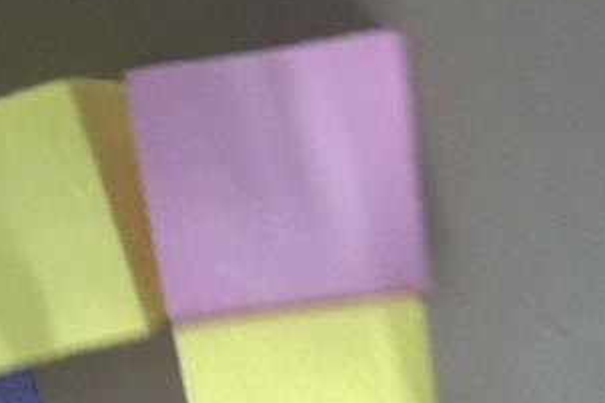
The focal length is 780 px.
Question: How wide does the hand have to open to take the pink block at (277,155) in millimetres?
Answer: Around 62 millimetres

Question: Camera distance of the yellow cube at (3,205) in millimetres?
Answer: Around 180 millimetres

